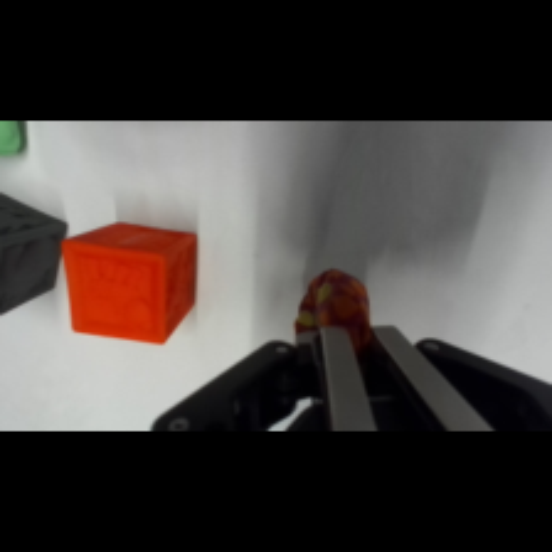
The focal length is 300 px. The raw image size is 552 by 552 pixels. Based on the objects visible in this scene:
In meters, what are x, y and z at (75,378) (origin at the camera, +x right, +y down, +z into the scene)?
(-0.169, 0.082, 0.249)

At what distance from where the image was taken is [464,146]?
0.167m

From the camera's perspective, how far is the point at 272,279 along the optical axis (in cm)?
20.4

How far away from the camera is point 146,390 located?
24.6cm

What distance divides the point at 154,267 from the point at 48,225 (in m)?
0.096

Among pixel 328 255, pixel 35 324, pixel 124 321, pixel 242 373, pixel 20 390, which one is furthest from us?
pixel 20 390

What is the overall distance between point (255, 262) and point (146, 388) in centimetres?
14.4

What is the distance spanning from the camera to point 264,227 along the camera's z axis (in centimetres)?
19.3

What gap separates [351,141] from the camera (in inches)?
6.75

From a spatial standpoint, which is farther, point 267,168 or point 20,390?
point 20,390

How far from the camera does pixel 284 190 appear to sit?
184 millimetres

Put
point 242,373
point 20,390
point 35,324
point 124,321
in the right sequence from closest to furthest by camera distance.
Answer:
point 242,373 → point 124,321 → point 35,324 → point 20,390

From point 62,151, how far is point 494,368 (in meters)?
0.248

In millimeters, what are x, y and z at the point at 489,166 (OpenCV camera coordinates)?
(121, -65, 170)

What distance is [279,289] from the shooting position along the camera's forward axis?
20.6cm

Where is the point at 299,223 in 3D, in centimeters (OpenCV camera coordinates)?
(1.4, -3.6, 19.0)

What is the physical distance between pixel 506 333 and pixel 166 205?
0.800 ft

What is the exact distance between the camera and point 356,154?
0.569ft

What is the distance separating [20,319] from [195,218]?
0.554 ft

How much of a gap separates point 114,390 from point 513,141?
0.327 metres

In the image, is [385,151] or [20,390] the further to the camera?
[20,390]

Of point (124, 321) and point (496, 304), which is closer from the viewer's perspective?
point (124, 321)

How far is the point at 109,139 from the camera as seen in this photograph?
182 mm
